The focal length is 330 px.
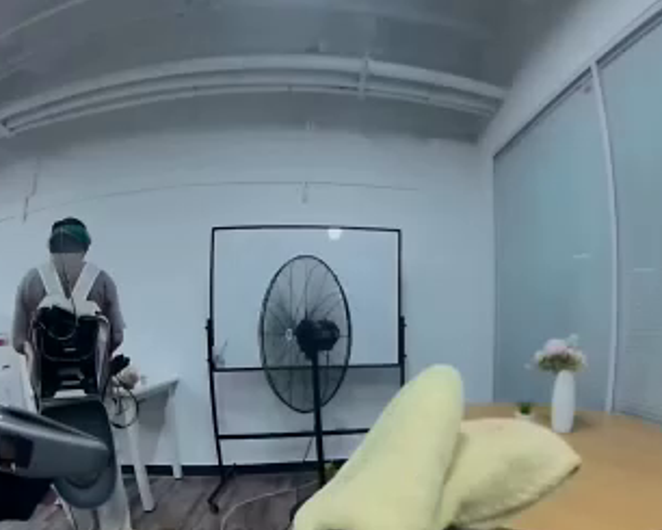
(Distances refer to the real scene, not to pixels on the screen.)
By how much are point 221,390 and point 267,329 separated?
854 mm

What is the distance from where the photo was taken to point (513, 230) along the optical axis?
1987 millimetres

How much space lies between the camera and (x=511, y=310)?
188.7 centimetres

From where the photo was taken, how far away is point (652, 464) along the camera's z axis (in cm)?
42.6

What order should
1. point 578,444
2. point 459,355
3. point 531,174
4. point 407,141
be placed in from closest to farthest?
point 578,444, point 531,174, point 459,355, point 407,141

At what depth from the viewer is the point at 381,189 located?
2580mm

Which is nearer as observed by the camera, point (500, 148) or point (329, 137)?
point (500, 148)

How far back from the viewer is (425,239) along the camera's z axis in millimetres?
2454

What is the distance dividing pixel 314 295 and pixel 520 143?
66.33 inches

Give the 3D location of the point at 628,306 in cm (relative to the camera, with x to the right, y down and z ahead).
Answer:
(114.8, 8.6, 95.0)

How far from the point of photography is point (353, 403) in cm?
211.8

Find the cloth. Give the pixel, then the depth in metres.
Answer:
[414, 459], 0.090 metres

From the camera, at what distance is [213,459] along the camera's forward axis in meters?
2.173

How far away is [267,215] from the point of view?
8.400ft

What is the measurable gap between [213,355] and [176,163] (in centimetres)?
158.2

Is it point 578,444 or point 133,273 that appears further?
point 133,273

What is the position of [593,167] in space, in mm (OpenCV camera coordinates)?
(1170, -546, 1258)

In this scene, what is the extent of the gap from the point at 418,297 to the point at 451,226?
2.081ft
